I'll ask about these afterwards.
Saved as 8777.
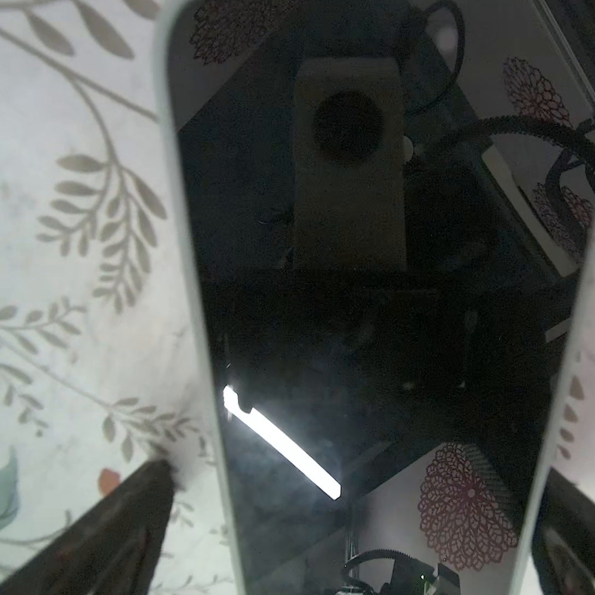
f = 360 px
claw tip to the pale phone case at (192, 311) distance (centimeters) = 5.6
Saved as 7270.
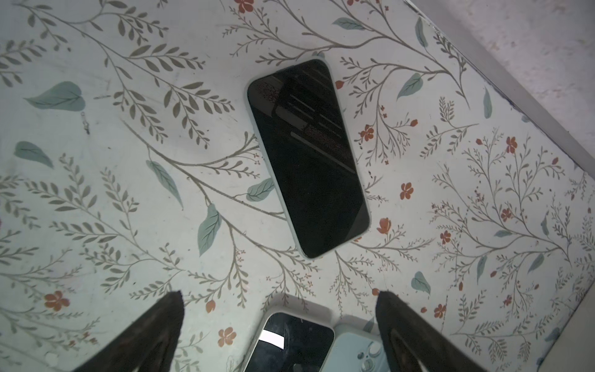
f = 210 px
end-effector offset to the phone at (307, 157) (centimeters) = right: 2.5, up: 2.9, forward: 10.3
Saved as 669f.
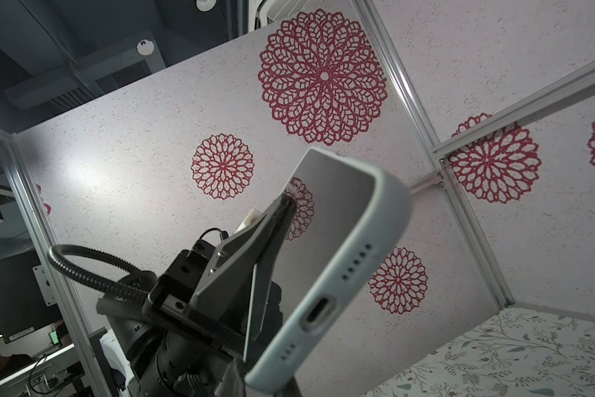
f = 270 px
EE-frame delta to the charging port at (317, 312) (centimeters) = right: 1.6, up: 3.7, back: 0.8
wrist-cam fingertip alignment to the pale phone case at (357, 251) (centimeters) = right: 2.4, up: 5.4
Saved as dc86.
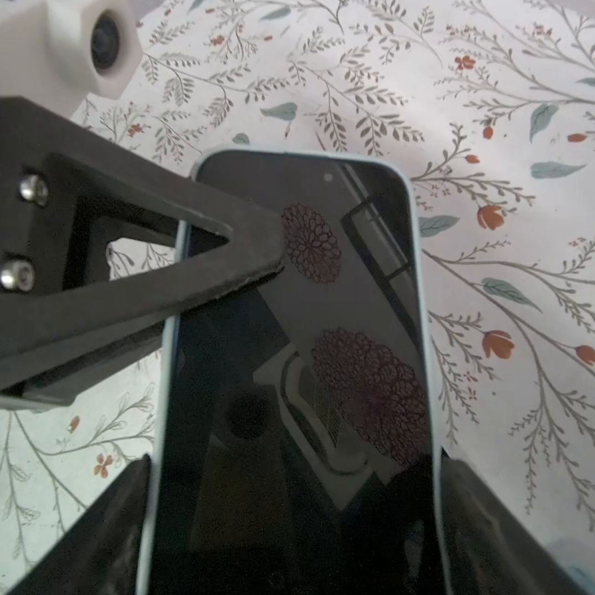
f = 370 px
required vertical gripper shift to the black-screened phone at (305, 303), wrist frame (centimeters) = up: 3.3
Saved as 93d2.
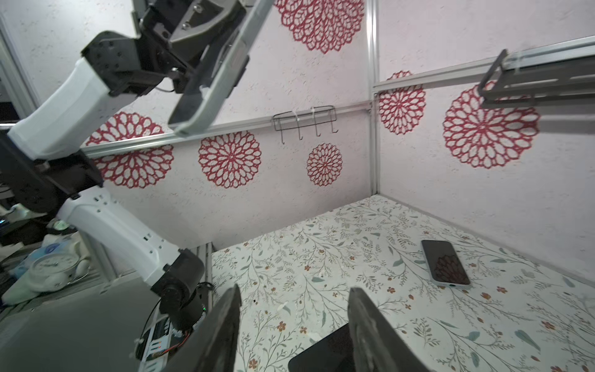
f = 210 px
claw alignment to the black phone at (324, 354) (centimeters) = right: 5.2, down: 31.8
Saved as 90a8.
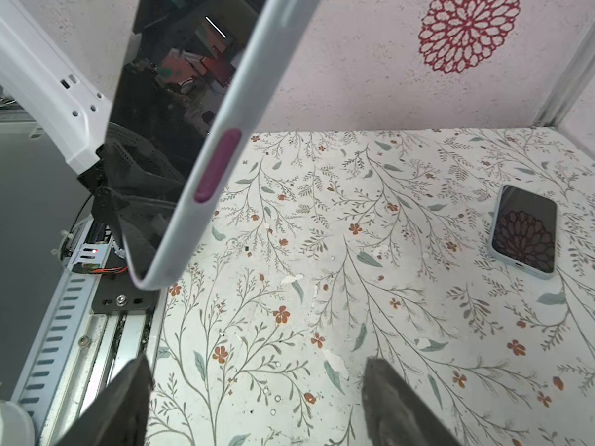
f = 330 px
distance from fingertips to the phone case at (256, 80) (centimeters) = 7.6
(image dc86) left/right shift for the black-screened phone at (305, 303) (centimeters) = right: 0.3
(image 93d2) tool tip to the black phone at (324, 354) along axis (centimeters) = 12.9
